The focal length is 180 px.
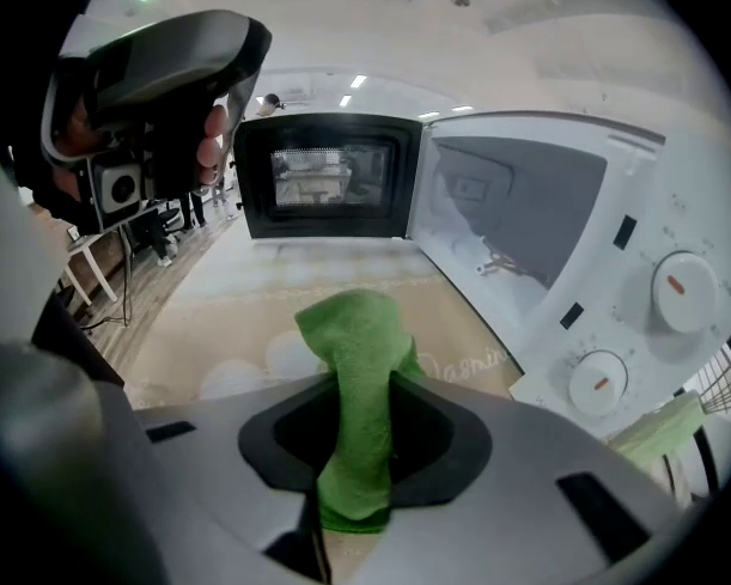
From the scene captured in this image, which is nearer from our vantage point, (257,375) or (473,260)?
(257,375)

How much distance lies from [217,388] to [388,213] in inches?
15.16

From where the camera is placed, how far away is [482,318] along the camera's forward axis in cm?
23.2

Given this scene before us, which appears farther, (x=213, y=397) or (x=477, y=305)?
(x=477, y=305)

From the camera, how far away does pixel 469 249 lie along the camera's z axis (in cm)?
31.6

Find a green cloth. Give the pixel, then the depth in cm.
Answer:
[353, 341], 10.0 cm

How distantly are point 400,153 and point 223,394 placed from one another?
1.390 feet

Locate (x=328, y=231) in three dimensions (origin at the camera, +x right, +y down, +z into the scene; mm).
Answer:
(-78, -127, 360)

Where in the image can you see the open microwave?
(543, 220)

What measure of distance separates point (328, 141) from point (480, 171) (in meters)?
0.321

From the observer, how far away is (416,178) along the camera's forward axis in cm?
30.2

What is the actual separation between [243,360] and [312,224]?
283 millimetres

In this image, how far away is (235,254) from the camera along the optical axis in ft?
1.061

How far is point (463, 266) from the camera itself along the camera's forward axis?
0.257m

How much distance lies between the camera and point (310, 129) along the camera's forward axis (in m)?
0.233

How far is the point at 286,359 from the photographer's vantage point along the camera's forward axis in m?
0.172

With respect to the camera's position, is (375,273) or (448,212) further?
(448,212)

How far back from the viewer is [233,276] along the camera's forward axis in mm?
268

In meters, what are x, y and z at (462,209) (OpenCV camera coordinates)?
(0.227, -0.191, 0.367)
